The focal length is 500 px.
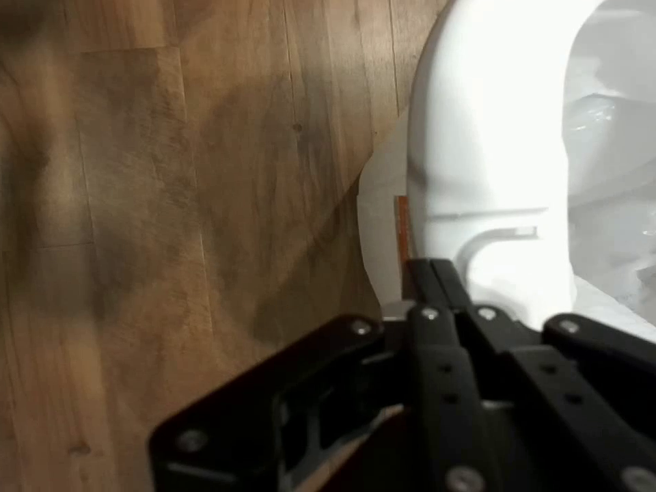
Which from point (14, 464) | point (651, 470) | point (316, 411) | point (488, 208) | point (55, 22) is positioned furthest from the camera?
point (14, 464)

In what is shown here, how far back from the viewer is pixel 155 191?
0.725 meters

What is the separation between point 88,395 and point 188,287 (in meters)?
0.219

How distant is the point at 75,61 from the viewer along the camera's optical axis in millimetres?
705

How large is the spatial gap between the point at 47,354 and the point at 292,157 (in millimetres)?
458

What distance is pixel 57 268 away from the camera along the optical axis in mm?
730

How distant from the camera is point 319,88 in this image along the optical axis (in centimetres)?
72.1

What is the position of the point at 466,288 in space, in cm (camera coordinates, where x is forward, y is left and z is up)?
(15.9, -4.4, -1.3)

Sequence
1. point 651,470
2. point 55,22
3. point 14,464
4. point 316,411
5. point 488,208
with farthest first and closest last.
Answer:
point 14,464
point 55,22
point 488,208
point 316,411
point 651,470

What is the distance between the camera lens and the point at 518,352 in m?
0.102

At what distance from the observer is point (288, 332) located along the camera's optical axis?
2.473ft

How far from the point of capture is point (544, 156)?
6.05 inches

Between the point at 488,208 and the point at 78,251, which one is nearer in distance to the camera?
the point at 488,208

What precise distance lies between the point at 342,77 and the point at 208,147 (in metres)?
0.217

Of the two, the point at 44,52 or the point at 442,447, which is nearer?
the point at 442,447

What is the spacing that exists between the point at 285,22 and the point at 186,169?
25.0cm

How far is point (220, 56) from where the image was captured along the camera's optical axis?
0.711 metres

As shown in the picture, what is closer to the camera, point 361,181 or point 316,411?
point 316,411

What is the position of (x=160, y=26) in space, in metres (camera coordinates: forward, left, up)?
(0.704, 0.231, 0.305)

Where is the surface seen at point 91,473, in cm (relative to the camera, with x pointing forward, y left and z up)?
(76.3, 35.3, -34.2)

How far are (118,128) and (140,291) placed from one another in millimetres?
233

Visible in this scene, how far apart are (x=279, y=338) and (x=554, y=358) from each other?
674 mm

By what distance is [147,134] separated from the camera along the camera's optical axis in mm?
717
